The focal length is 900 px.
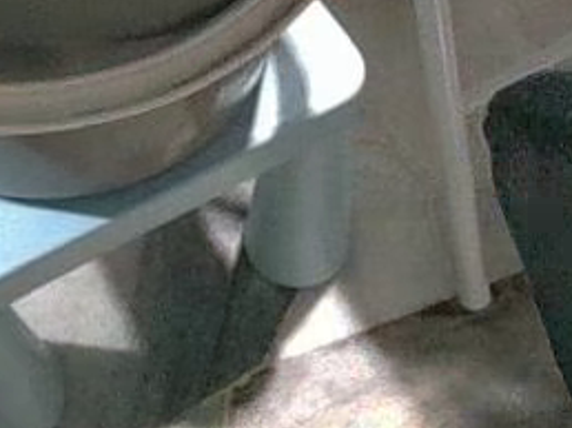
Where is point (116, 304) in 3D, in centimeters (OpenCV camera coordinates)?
(-14.2, 7.6, 75.2)

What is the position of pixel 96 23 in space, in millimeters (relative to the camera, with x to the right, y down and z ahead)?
(-60, -60, 274)

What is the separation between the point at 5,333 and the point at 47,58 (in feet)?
1.082

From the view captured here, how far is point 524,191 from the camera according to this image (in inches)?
4.09

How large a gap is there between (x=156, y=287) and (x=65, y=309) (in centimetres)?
7.8

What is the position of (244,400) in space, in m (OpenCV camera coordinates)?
(-0.035, 0.144, 0.734)

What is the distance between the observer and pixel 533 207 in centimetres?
10.2

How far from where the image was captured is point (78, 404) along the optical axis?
2.362 ft

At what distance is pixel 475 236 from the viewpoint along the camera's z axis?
28.02 inches

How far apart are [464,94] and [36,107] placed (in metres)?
0.446

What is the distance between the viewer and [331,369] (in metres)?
0.749

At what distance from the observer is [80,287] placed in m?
0.754

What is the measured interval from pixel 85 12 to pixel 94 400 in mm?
512

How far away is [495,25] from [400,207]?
20.3 cm

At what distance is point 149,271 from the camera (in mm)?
765

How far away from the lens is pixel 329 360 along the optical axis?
75.2cm

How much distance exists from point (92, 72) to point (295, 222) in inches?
16.17

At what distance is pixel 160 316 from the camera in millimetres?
753
